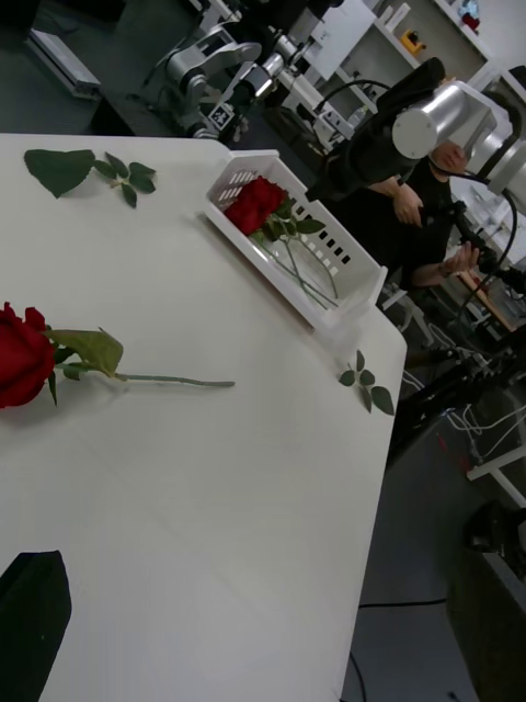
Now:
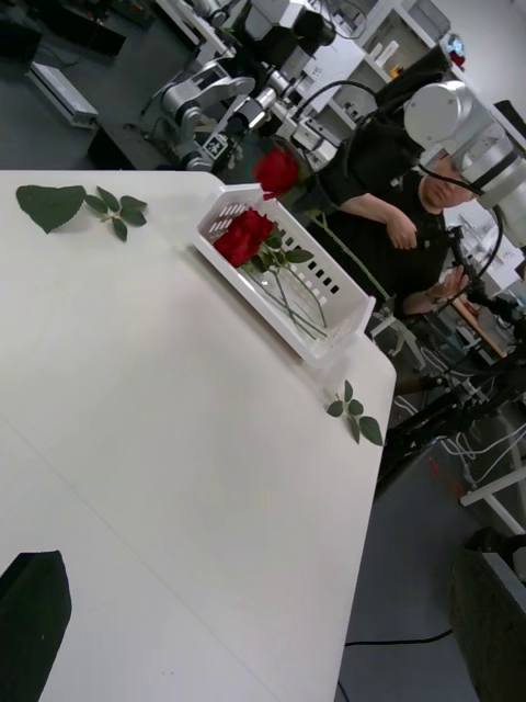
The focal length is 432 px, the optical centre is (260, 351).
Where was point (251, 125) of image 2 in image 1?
[258, 94]
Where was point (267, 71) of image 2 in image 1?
[274, 36]
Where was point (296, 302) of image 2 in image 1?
[307, 272]
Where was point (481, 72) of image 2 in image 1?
[496, 36]
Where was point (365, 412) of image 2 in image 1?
[377, 383]
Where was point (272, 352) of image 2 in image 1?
[284, 321]
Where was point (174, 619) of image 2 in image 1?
[194, 576]
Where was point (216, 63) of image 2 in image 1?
[221, 27]
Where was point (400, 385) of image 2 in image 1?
[411, 357]
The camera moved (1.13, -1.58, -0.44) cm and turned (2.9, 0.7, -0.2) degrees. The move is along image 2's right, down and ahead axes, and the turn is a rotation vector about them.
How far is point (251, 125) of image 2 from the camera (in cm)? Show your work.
Match in image 1: (258, 94)
Lens distortion: small
With the camera's turn undone = (258, 94) rotated by (-2.9, -0.7, 0.2) degrees = (254, 123)
Shift in x = 254 - 251 = 3 px, too small to triangulate
Depth by eye ≈ 199.1 cm
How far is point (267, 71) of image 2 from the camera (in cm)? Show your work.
Match in image 1: (274, 36)
Lens distortion: small
With the camera's turn undone = (274, 36) rotated by (-2.9, -0.7, 0.2) degrees = (269, 68)
Shift in y = 68 - 71 = -3 px, too small to triangulate
Depth by eye ≈ 203.7 cm
